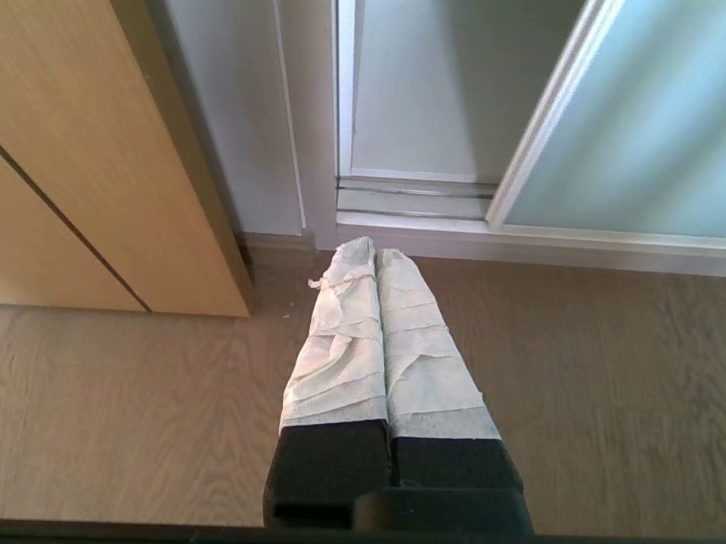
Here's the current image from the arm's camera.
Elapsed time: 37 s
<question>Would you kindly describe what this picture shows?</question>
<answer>A gripper with two black fingers wrapped in whitish tape points down at a wood-look floor, with wooden furniture on the left and a white-framed door or panel with frosted panes ahead.</answer>
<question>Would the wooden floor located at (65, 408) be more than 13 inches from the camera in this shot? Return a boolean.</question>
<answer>True</answer>
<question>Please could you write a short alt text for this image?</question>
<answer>Tape-wrapped gripper fingers held above a brown floor near a white frame with frosted panes.</answer>
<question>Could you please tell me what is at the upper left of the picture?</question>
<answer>It is a piece of light wood furniture, with a dark seam across its surface.</answer>
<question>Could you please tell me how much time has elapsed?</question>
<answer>37 seconds</answer>
